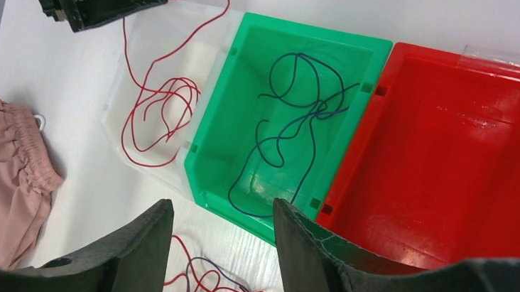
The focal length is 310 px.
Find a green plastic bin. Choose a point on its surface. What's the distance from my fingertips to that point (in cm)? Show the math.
Where the fingertips would meet: pixel (221, 204), depth ≈ 15.0 cm
Green plastic bin: pixel (271, 37), depth ≈ 25.3 cm
Ahead = object depth - fingertip depth = 25.3 - 15.0 = 10.3 cm
Right of the fingertips ≈ 4.0 cm
Down from the fingertips ≈ -12.6 cm
Straight-line distance = sqrt(ahead^2 + right^2 + down^2) = sqrt(10.3^2 + 4.0^2 + (-12.6)^2) = 16.8 cm
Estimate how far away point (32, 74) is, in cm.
51.5
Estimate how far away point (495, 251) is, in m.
0.233
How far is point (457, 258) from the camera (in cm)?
24.0
